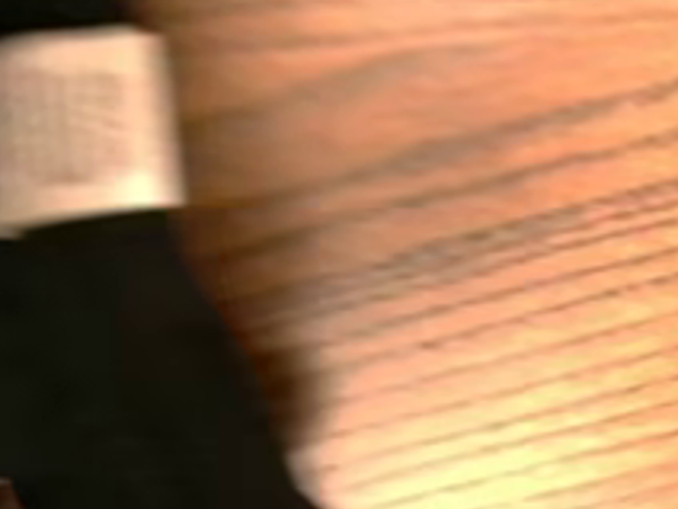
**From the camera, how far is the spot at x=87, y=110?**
around 0.198 m

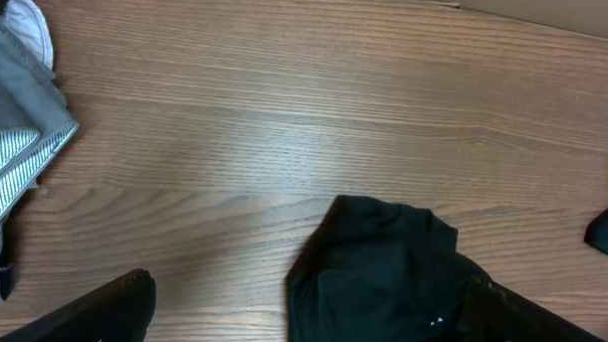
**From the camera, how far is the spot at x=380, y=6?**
around 0.399 m

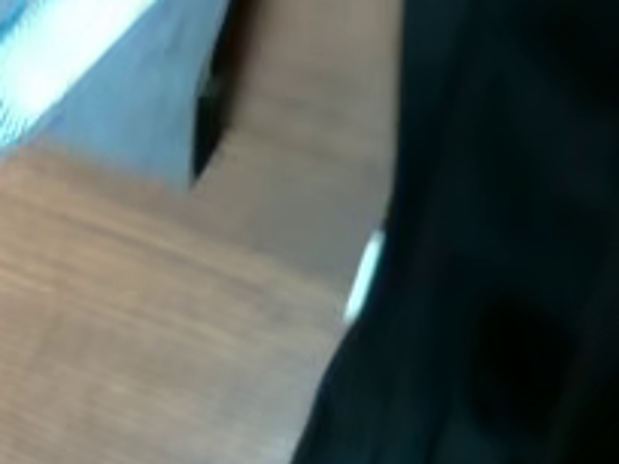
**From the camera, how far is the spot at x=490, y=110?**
around 0.267 m

